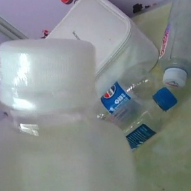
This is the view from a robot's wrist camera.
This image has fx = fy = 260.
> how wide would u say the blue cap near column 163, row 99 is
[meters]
0.026 meters
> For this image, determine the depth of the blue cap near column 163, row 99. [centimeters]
37.7 centimeters
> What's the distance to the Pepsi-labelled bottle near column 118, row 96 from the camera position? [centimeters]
42.4 centimeters
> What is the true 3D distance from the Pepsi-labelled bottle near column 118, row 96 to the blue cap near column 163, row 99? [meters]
0.073 meters
